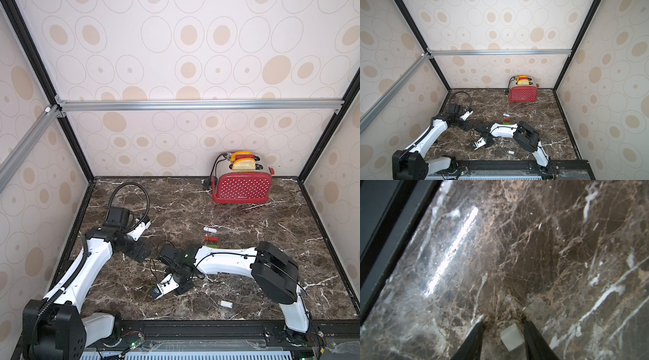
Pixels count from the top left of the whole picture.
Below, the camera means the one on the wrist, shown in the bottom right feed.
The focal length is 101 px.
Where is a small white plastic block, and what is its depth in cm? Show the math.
Location: (511, 337)
Opposite edges: (506, 328), (517, 346)
Size in pixels = sqrt((517 - 506)^2 + (346 - 328)^2) = 21 px
Actual size ≈ 2.0 cm
Depth = focal length * actual size / size in pixels = 101 * 2.0 / 21 = 9.6 cm
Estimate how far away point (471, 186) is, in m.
0.082
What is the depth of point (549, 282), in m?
0.098
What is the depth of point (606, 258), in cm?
10.1
